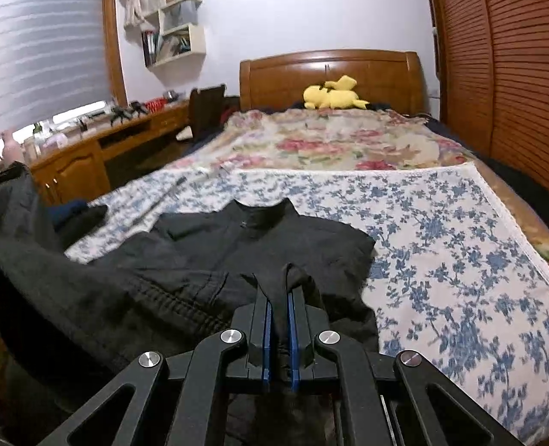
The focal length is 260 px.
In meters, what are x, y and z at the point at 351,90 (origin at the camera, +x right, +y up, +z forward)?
(0.602, 1.033, 1.817)

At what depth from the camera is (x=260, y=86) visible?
197.5cm

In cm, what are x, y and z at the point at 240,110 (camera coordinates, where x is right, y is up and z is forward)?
(-28.7, 94.9, 208.4)

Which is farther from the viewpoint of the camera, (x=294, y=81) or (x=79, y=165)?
(x=294, y=81)

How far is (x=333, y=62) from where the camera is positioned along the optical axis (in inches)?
69.71

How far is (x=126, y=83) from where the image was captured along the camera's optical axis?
1.85 meters

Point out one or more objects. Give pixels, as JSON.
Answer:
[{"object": "large black jacket", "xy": [212, 269]}]

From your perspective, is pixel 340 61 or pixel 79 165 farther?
pixel 340 61

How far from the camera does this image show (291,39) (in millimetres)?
1774

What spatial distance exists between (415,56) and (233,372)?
2.34 m

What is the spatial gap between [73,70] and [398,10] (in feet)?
8.47

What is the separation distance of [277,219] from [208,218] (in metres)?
0.13

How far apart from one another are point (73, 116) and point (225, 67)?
52.52 inches

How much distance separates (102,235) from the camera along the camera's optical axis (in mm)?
576

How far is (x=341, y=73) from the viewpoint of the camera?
70.61 inches

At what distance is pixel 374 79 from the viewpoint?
1.75 metres

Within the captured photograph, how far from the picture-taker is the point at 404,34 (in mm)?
1526

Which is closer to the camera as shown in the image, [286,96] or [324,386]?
[324,386]
